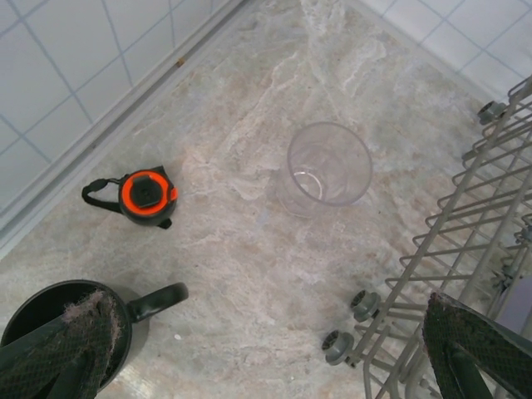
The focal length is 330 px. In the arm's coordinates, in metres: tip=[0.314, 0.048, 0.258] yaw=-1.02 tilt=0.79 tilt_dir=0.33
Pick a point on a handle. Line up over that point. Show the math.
Handle: pixel (143, 307)
Spot straight below the gripper: (214, 303)
Error right in the picture ~ -0.060 m
Error up in the picture ~ -0.003 m
Picture right, in the arm's axes = (cos(yaw), sin(yaw)) = (cos(-1.02), sin(-1.02)) = (0.523, -0.852)
Picture up, in the arm's axes = (-sin(yaw), cos(yaw)) = (0.852, 0.523)
Move = error right * picture right + error up * picture up = -0.060 * (0.523, -0.852) + (-0.003) * (0.852, 0.523) = (-0.034, 0.050) m
New position = tip + move = (0.314, 0.048) + (-0.034, 0.050) = (0.280, 0.098) m
Distance to move = sqrt((-0.034)**2 + 0.050**2) = 0.060 m
Lined up before the move (within 0.02 m)? 0.060 >= 0.02, so no
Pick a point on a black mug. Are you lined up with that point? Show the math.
Black mug: pixel (45, 307)
Spot straight below the gripper: (214, 303)
Error right in the picture ~ -0.128 m
Error up in the picture ~ -0.002 m
Picture right, in the arm's axes = (cos(yaw), sin(yaw)) = (cos(-1.02), sin(-1.02)) = (0.523, -0.852)
Picture up, in the arm's axes = (-sin(yaw), cos(yaw)) = (0.852, 0.523)
Move = error right * picture right + error up * picture up = -0.128 * (0.523, -0.852) + (-0.002) * (0.852, 0.523) = (-0.069, 0.108) m
New position = tip + move = (0.314, 0.048) + (-0.069, 0.108) = (0.245, 0.156) m
Distance to move = sqrt((-0.069)**2 + 0.108**2) = 0.128 m
Lined up (within 0.02 m)? 0.128 >= 0.02, so no
